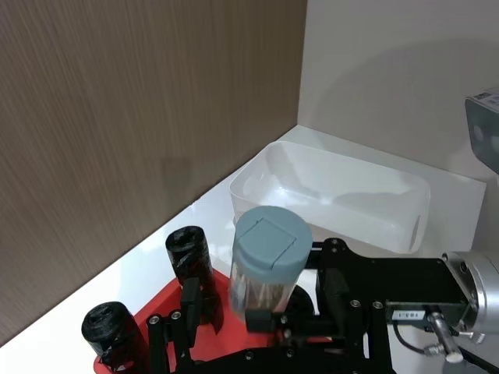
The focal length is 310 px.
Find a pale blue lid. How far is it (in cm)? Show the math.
Pixel: (273, 239)
Edges: (262, 282), (280, 208)
Size in the image = √((280 - 262)² + (282 - 208)²) = 76 px
Real size ≈ 5.1 cm
Distance from the camera = focal length · real size / size in the image = 310 · 5.1 / 76 = 20.8 cm
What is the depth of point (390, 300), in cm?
20.8
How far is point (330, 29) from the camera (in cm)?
73.1
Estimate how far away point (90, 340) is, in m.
0.279
